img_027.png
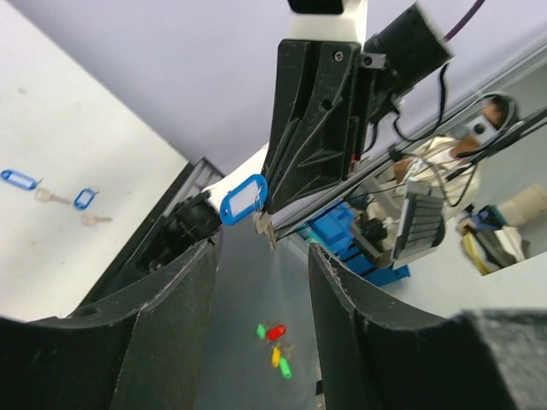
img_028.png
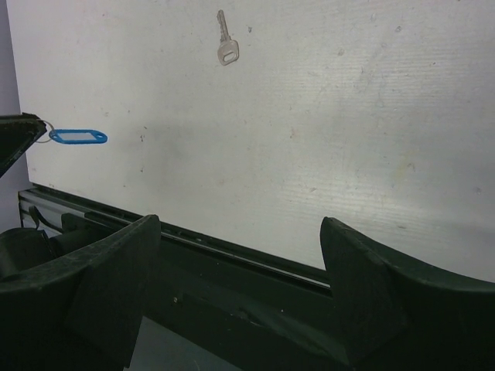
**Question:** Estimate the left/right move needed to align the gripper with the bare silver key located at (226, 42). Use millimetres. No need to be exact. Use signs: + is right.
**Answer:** -17

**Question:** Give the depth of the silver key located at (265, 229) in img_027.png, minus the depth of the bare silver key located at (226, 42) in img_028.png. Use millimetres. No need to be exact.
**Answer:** -84

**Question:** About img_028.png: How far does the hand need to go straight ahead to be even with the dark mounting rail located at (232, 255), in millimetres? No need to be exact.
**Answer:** 80

